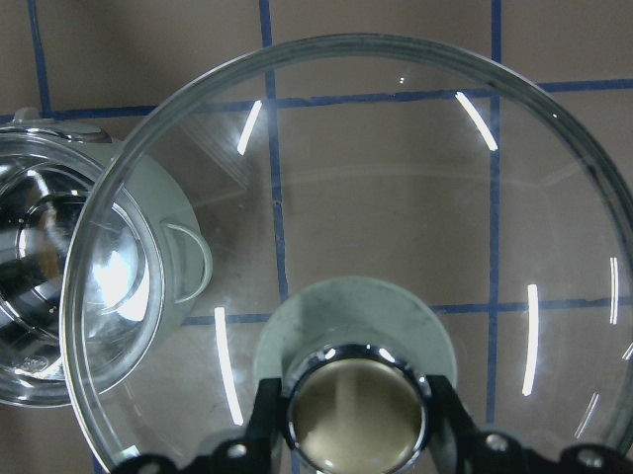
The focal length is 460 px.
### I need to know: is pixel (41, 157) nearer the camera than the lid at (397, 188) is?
Yes.

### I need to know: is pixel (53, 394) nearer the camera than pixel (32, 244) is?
Yes.

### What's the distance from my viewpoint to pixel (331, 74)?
About 47.9 centimetres.

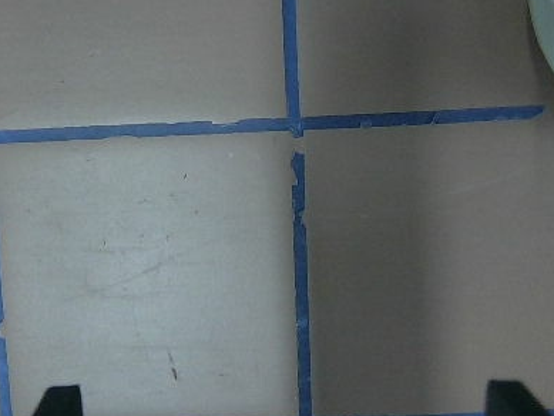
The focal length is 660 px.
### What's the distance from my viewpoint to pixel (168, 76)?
About 48.5 centimetres.

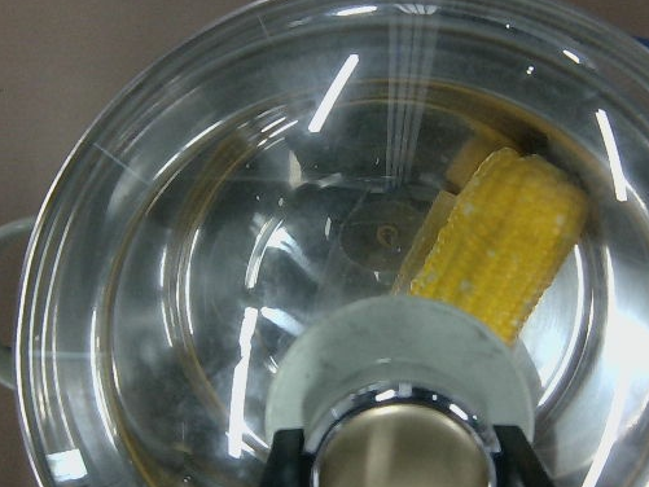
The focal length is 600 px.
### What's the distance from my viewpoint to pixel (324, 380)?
About 15.7 centimetres.

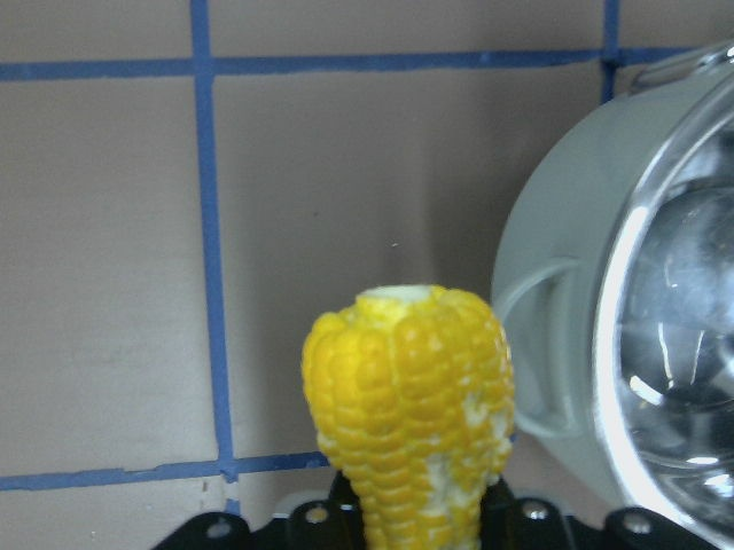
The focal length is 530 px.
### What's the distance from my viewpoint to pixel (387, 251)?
About 34.5 centimetres.

